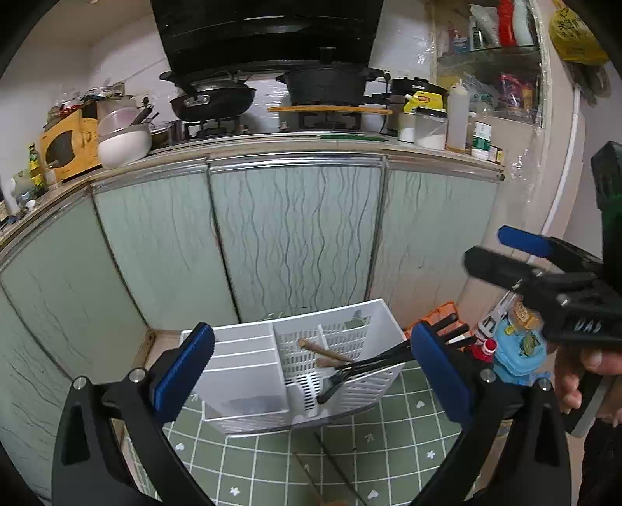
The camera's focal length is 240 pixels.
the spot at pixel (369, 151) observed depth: 54 centimeters
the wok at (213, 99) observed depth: 59 centimeters
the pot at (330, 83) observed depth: 62 centimeters
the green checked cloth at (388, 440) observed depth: 28 centimeters
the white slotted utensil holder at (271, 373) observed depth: 21 centimeters
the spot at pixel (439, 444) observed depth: 26 centimeters
